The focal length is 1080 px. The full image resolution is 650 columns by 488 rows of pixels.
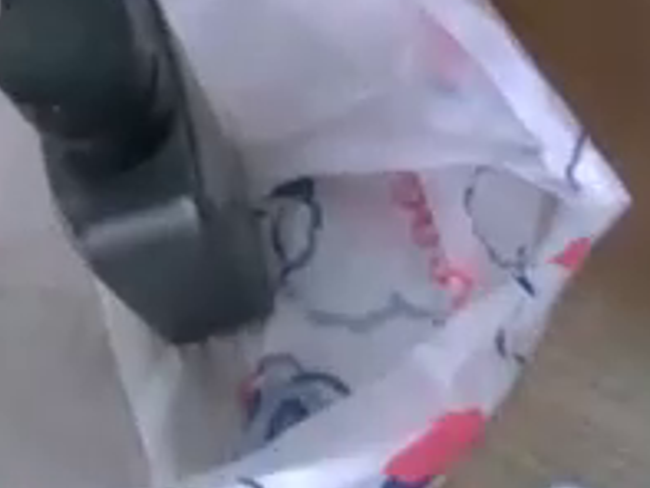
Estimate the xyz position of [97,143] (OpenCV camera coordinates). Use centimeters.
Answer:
(-4.9, -2.2, 22.8)

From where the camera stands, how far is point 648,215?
1.066ft

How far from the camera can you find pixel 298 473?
245mm

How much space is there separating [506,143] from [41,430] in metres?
0.158

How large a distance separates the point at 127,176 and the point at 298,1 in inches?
3.31

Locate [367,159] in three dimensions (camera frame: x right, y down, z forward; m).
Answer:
(0.011, -0.024, 0.309)

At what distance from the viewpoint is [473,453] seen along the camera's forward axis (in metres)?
0.303

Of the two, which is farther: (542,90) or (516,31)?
(516,31)

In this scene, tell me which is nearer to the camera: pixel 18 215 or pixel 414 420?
pixel 414 420

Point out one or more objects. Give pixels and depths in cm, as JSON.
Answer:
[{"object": "black pump bottle", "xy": [127, 173], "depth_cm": 23.9}]

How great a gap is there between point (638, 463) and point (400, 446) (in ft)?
0.272

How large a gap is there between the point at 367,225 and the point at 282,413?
0.198ft

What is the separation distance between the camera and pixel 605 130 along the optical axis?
33.9cm

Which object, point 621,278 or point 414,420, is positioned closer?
point 414,420

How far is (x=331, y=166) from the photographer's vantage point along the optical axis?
0.318 meters

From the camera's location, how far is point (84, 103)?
21.2 centimetres

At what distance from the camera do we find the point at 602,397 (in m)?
0.306

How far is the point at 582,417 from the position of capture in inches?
12.00
